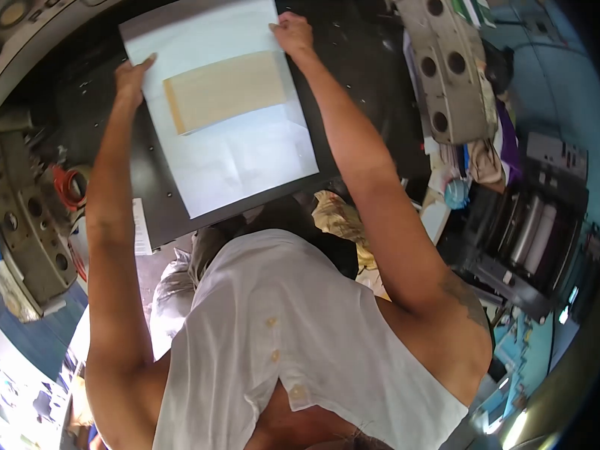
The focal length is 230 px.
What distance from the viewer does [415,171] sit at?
1103 millimetres

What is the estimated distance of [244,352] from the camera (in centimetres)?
19.0

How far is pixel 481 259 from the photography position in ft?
4.266

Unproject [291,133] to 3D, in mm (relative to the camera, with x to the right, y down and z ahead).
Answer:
(-16, -205, 489)

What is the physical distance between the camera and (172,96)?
32.2 centimetres

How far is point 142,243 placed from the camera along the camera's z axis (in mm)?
473

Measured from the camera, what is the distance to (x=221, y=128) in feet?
1.444

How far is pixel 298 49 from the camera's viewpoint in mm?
314

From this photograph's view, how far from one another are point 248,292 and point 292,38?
0.419 metres

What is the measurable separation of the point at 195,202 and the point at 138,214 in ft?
0.501

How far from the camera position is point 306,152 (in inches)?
20.20

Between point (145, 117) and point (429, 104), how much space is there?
66.6cm

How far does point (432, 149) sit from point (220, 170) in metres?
0.649

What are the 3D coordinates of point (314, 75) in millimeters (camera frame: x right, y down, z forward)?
(32, -251, 330)

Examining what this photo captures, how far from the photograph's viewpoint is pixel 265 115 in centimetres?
45.9

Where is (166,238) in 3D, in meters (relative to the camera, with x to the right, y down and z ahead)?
(-0.328, 0.035, 0.501)

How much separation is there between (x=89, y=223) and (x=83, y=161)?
10.99 inches
